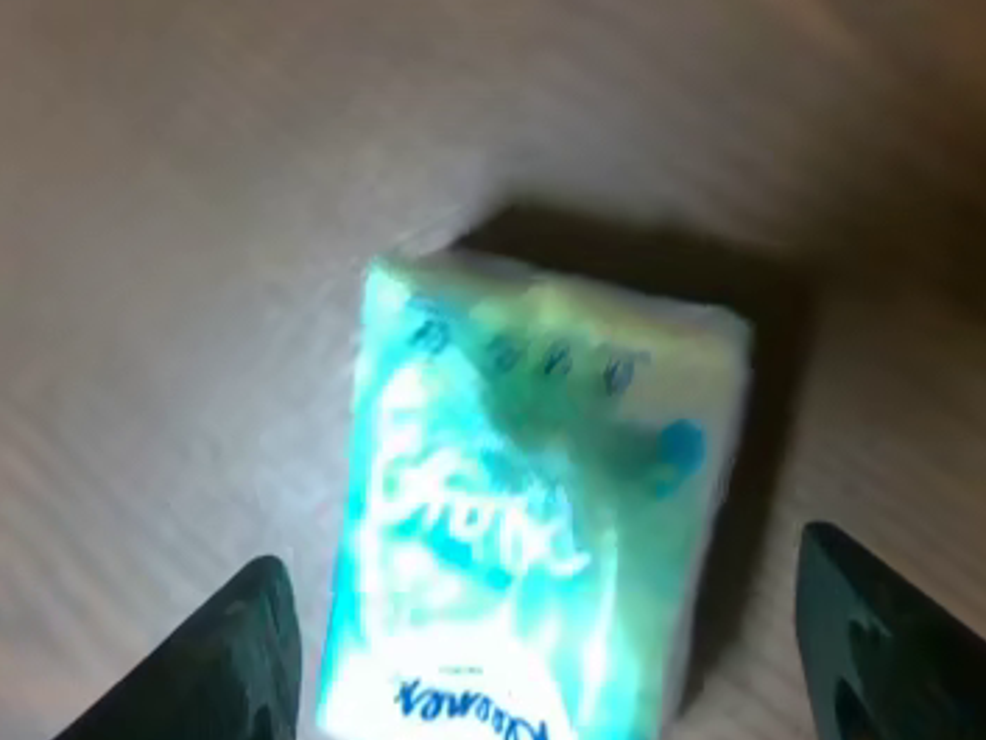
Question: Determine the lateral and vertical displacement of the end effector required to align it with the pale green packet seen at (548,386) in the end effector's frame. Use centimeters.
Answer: Right: 0.4 centimetres, up: 1.3 centimetres

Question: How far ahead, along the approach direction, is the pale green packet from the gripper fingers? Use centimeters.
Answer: Approximately 2.6 centimetres

